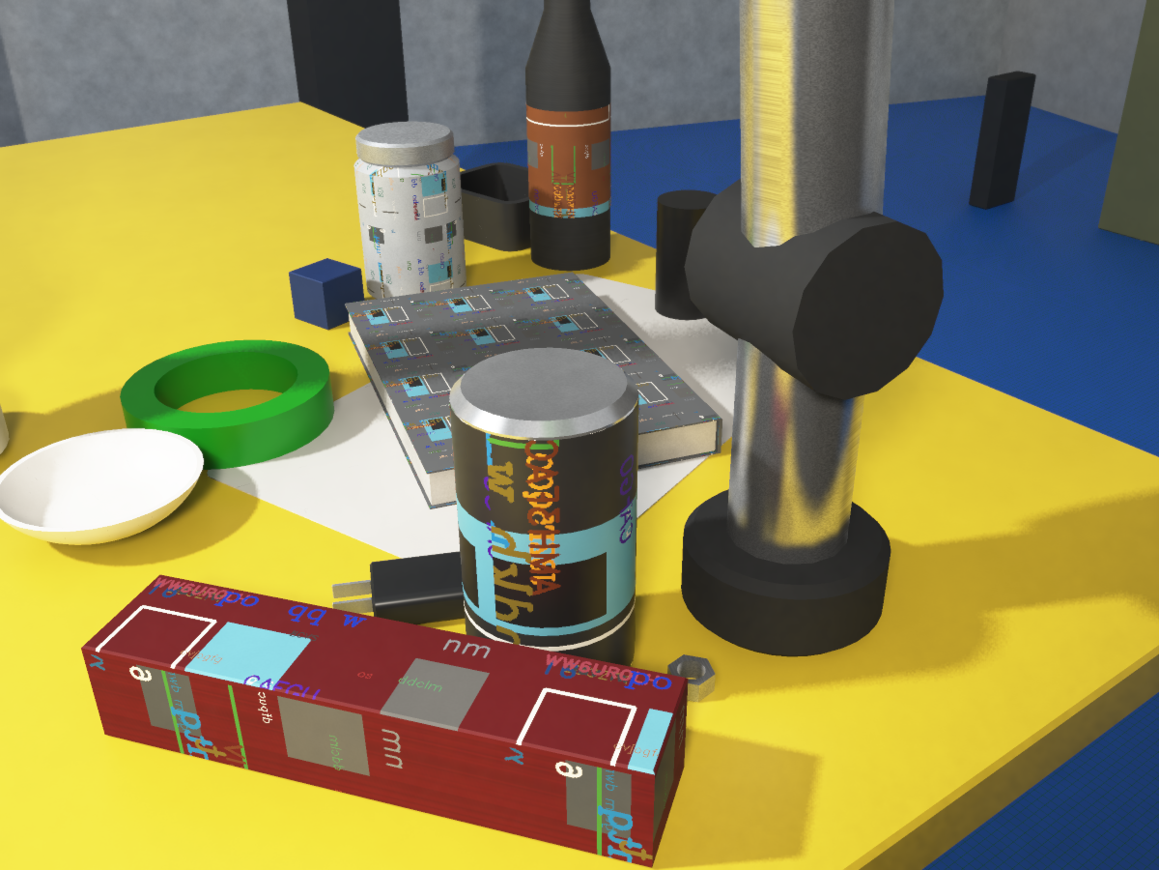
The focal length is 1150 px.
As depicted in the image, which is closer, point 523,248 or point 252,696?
point 252,696

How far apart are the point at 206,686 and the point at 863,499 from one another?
32.0cm

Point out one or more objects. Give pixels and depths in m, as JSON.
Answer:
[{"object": "block", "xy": [325, 292], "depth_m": 0.736}, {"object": "nut", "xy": [696, 672], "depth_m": 0.444}]

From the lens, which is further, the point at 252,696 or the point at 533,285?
the point at 533,285

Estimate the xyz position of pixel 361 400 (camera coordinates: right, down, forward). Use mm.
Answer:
(-125, -20, 657)

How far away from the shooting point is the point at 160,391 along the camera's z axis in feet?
2.070

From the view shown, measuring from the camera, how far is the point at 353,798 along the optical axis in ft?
1.289

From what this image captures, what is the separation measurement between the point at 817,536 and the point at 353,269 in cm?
41.6

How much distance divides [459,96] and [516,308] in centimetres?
349.1

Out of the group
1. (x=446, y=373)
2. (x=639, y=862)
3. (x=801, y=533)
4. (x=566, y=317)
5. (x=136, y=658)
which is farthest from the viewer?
(x=566, y=317)

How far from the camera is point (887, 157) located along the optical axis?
12.823 ft

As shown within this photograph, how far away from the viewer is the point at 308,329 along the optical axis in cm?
75.0

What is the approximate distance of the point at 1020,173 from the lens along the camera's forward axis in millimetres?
3719

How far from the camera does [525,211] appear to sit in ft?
2.851

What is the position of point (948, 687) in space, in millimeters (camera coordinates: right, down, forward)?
(142, 97, 439)

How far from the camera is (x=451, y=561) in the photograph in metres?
0.488

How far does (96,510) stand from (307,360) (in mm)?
149

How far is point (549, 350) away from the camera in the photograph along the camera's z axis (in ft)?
1.384
